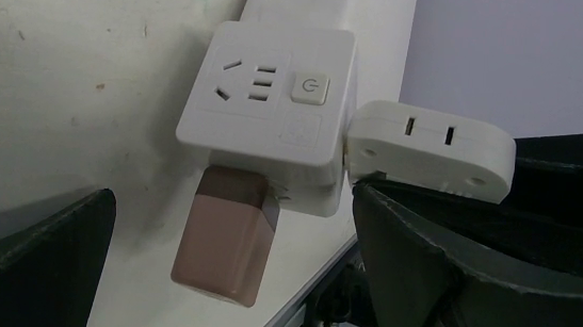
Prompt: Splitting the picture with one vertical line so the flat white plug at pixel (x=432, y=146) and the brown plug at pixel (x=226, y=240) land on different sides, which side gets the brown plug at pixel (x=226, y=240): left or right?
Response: Left.

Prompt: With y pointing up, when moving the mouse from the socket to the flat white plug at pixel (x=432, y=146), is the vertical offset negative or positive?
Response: Negative.

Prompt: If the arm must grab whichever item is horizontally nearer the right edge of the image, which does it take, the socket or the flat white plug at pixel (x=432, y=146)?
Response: The flat white plug.

